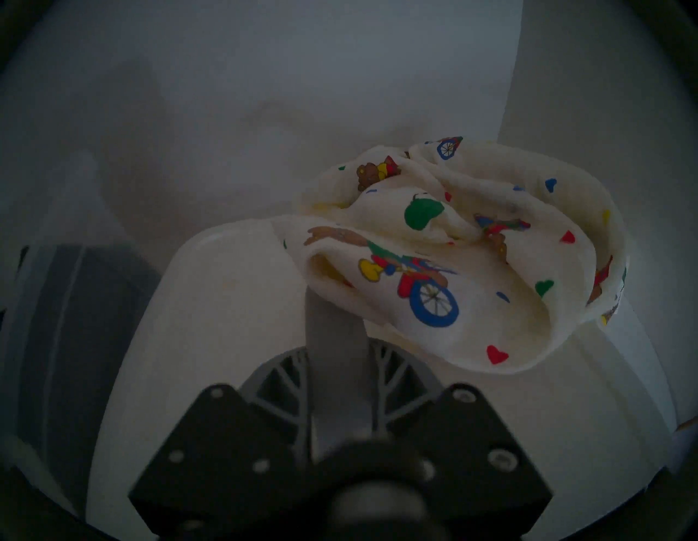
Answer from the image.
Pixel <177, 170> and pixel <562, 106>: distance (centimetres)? My estimate is 52.7 cm.
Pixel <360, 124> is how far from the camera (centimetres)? It's roughly 36.4 cm from the lens.
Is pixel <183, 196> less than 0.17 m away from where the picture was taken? nope
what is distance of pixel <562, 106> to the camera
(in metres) Roughly 0.284 m.
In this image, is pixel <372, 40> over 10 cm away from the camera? yep
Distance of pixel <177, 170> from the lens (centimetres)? About 34.4 cm from the camera.
